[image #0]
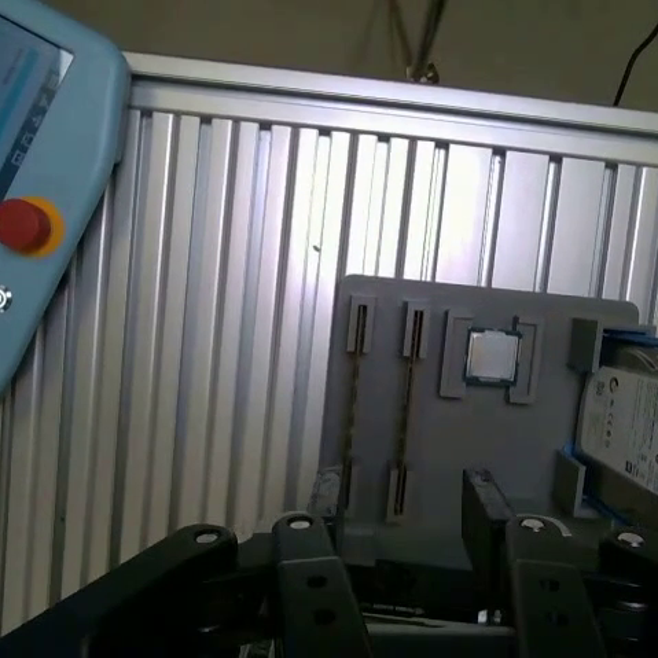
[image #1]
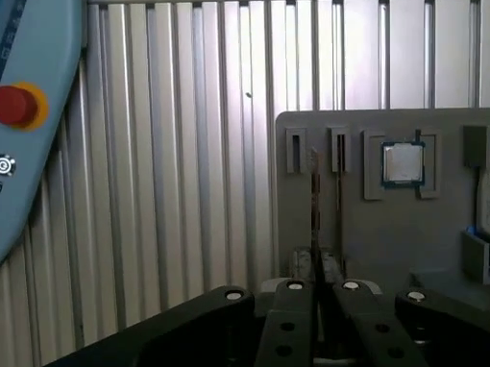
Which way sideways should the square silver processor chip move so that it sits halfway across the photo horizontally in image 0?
left
